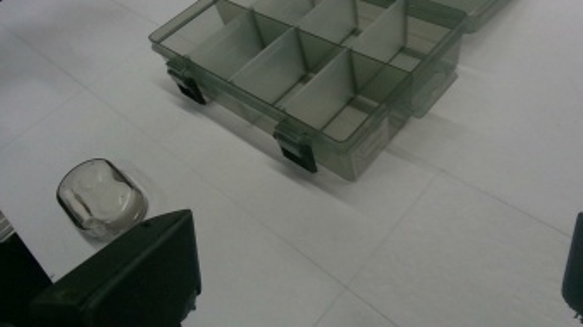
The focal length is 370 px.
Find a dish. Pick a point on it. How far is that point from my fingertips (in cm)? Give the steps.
Where the fingertips would meet: at (374, 225), depth ≈ 11.2 cm
Dish: at (103, 200), depth ≈ 23.3 cm
Ahead = object depth - fingertip depth = 23.3 - 11.2 = 12.1 cm
Right of the fingertips ≈ -16.2 cm
Down from the fingertips ≈ -0.9 cm
Total distance = sqrt(ahead^2 + right^2 + down^2) = sqrt(12.1^2 + (-16.2)^2 + (-0.9)^2) = 20.2 cm
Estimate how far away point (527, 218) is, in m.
0.20
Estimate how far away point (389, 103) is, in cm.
20.9
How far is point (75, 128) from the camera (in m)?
0.30
